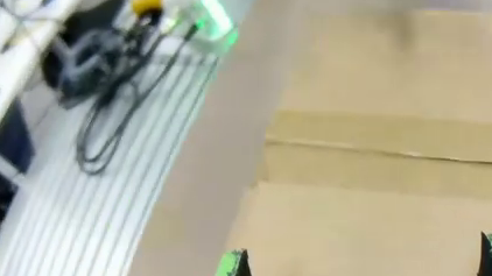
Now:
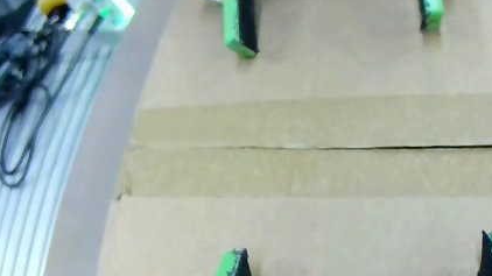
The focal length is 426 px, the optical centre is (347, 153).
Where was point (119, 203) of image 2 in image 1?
[255, 188]
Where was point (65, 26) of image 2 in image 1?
[159, 29]
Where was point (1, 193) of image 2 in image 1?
[79, 179]
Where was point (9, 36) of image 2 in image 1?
[102, 30]
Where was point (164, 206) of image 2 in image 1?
[302, 195]
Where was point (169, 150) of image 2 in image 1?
[307, 149]
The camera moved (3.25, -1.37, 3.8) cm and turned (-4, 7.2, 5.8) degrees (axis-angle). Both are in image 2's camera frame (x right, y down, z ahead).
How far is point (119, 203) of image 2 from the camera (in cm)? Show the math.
Same point in image 1: (255, 188)
Lens distortion: too large to triangulate
Depth ≈ 18.2 cm
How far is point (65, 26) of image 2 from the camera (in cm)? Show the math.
Same point in image 1: (159, 29)
Lens distortion: too large to triangulate
Depth ≈ 59.6 cm
